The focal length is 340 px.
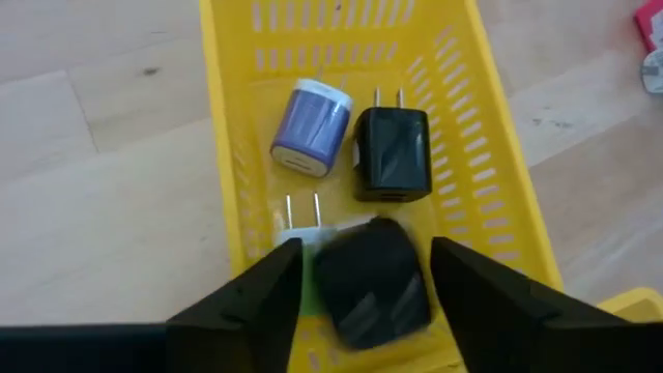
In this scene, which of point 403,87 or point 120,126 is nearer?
point 120,126

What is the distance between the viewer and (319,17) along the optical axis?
0.152m

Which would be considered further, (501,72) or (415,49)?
(501,72)

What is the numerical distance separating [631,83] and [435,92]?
6.64 inches

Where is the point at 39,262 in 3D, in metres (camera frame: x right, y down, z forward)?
(-0.127, 0.031, 0.143)

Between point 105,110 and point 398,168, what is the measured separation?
14.3cm

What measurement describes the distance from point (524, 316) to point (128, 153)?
17.0 centimetres

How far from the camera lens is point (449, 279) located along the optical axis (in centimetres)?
9.1

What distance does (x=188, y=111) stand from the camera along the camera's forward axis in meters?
0.169

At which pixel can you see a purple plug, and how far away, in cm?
[310,126], 14.9 cm

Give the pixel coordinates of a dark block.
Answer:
(356, 258)

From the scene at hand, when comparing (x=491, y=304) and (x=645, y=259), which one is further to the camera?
(x=645, y=259)

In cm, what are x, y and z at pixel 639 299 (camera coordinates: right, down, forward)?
(12.1, 4.3, 13.1)

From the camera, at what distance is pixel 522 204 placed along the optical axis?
5.15 inches

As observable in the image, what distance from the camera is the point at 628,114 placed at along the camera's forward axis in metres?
0.224

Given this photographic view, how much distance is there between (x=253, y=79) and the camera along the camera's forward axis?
6.86 inches

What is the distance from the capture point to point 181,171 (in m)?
0.162

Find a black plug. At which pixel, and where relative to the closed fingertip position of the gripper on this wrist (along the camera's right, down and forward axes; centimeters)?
(394, 155), offset (1.7, -3.4, 4.0)

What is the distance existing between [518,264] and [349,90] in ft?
0.392

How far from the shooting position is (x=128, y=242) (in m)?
0.151
